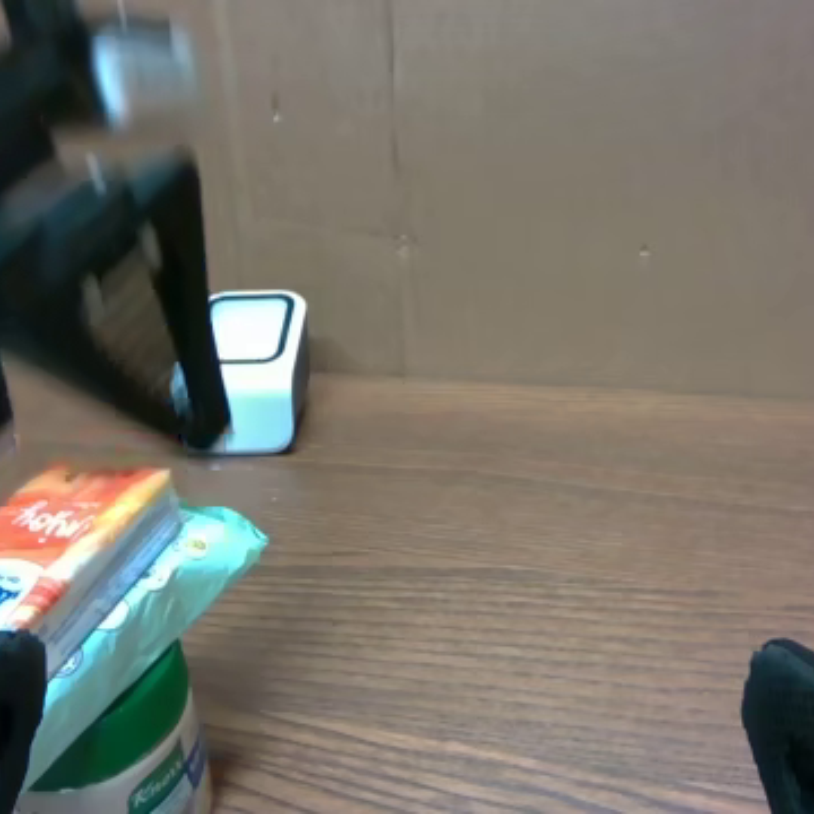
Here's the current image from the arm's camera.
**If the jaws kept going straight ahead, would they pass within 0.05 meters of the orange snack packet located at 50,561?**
no

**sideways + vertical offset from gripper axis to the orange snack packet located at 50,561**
left: 103 millimeters; down: 60 millimeters

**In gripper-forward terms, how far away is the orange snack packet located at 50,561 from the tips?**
about 103 millimeters

